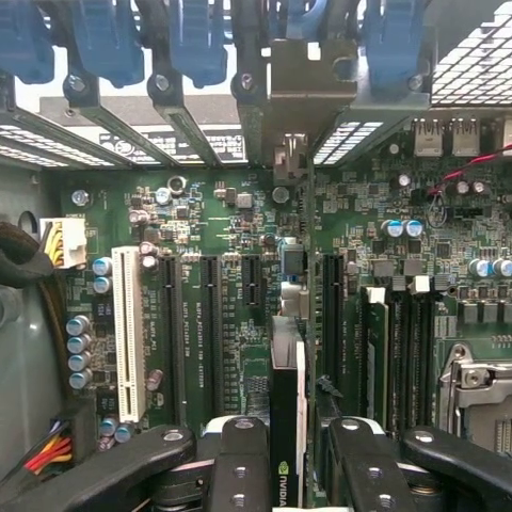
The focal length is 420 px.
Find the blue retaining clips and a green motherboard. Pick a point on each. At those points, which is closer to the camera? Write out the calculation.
Blue retaining clips: at (197, 44), depth ≈ 8.8 cm
Green motherboard: at (197, 213), depth ≈ 21.1 cm
Depths: 8.8 < 21.1
Closer to the camera: blue retaining clips
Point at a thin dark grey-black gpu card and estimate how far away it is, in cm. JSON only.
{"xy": [287, 405], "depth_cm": 13.7}
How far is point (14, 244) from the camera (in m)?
0.16
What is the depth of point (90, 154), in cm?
16.7
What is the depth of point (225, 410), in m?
0.22
